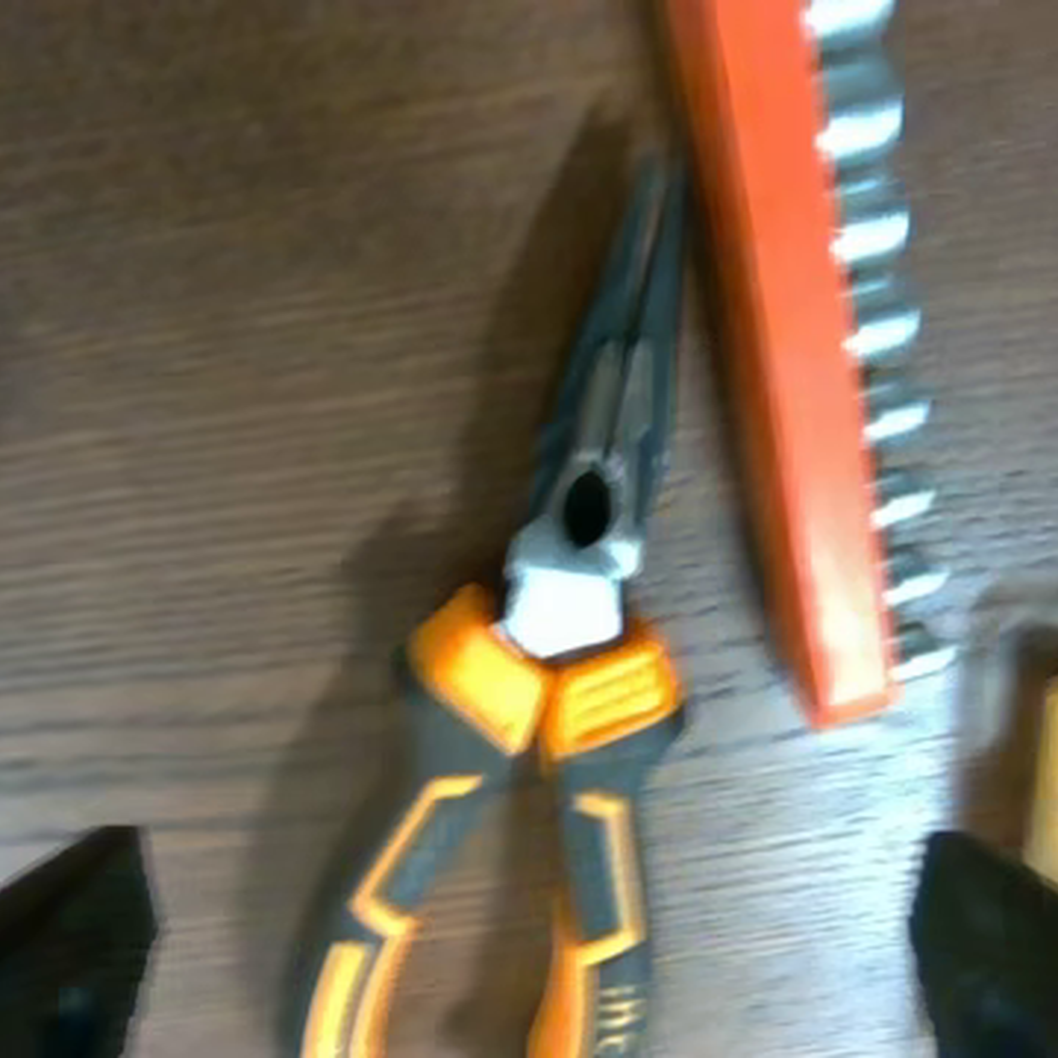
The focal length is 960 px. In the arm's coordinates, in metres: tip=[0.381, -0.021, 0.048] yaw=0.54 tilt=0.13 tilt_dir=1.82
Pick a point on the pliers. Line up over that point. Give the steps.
Pliers: pixel (539, 665)
Going straight down, the gripper lands at: (510, 697)
Gap right in the image ≈ 0.004 m
Gap up in the image ≈ 0.003 m
Image right, in the arm's axes = (cos(yaw), sin(yaw)) = (cos(0.54), sin(0.54)) = (0.858, 0.514)
Image up, in the arm's axes = (-sin(yaw), cos(yaw)) = (-0.514, 0.858)
Move = gap right · image right + gap up · image up = 0.004 · (0.858, 0.514) + 0.003 · (-0.514, 0.858) = (0.002, 0.005) m
New position = tip + move = (0.381, -0.021) + (0.002, 0.005) = (0.383, -0.016) m
Distance to move = √(0.002² + 0.005²) = 0.005 m
Lined up already (within 0.02 m)? 0.005 < 0.02, so yes
